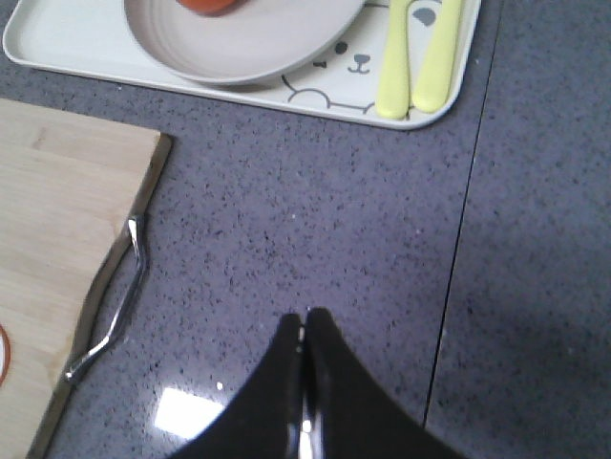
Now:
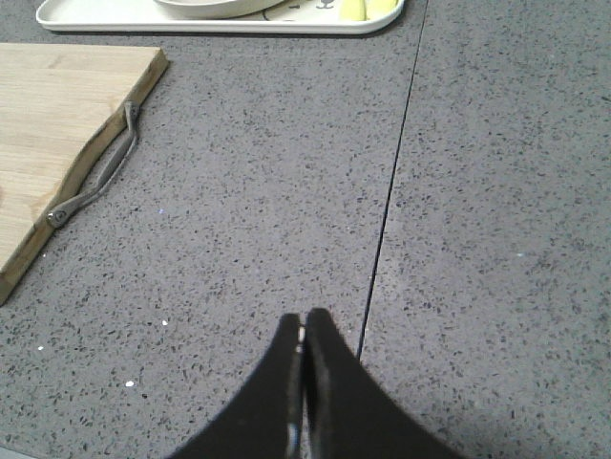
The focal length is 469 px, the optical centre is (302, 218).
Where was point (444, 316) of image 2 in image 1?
out of view
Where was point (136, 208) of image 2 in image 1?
[156, 364]
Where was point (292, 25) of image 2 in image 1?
[320, 111]
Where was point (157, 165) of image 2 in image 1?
[172, 304]
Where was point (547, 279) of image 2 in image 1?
out of view
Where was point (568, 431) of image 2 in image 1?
out of view
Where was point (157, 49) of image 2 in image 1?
[157, 133]
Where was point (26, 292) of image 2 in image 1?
[58, 456]
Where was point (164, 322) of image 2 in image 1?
out of view
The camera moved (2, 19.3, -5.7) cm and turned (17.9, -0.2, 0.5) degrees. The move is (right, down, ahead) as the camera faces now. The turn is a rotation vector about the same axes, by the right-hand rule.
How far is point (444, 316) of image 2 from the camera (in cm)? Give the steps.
Match in image 1: out of view, so can't triangulate
Depth ≈ 24.0 cm
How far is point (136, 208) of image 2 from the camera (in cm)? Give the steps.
Match in image 1: (156, 364)
Lens distortion: small
Corrected for the turn = (156, 364) rotated by (-17.9, 0.2, -0.5) degrees = (136, 550)
Parallax in y = 550 − 208 = 342 px
Pixels from centre = 550 − 218 = 332 px
Depth = (focal length × move down − pixels from centre × move ahead) ÷ parallax = (469 × 19.3 − 332 × (-5.7)) ÷ 342 = (9051.7 − (-1892.4)) ÷ 342 = 10944.1 ÷ 342 = 32.0 cm
